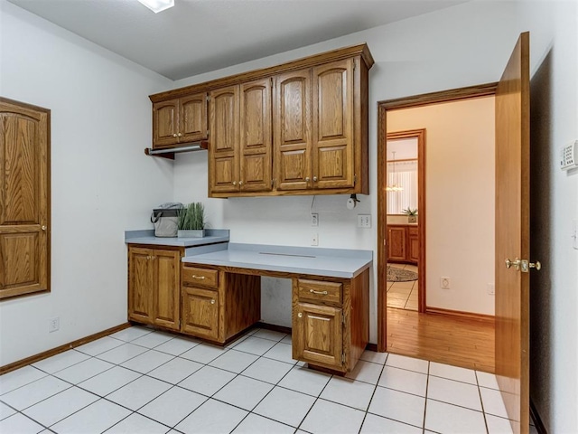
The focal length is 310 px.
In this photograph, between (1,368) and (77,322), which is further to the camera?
(77,322)

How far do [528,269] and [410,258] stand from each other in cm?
565

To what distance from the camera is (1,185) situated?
7.38 ft

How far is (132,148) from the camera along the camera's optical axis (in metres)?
3.24

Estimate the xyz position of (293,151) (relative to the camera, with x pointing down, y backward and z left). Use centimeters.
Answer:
(-56, -260, -3)

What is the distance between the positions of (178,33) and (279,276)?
2282mm

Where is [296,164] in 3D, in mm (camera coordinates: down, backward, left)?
(-448, -2592, -65)

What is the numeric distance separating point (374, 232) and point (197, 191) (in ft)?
6.72

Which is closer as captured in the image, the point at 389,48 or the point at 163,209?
the point at 389,48

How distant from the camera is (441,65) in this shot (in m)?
2.40

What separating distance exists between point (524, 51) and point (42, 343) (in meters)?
3.76

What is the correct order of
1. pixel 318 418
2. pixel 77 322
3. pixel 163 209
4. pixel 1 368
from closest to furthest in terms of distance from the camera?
pixel 318 418 → pixel 1 368 → pixel 77 322 → pixel 163 209

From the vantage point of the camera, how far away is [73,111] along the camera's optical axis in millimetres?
2705

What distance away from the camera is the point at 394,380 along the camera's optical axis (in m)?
2.17

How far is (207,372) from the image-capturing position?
2271mm

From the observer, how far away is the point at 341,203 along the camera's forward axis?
2.77m

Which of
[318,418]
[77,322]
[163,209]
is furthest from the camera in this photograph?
[163,209]

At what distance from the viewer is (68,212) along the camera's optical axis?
266cm

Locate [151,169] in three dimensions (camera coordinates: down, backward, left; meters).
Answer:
(-0.53, -3.43, 1.55)

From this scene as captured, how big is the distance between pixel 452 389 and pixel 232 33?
326 cm

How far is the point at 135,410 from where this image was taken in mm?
1832

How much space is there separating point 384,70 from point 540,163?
1.41 metres

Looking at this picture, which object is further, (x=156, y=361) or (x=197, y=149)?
(x=197, y=149)
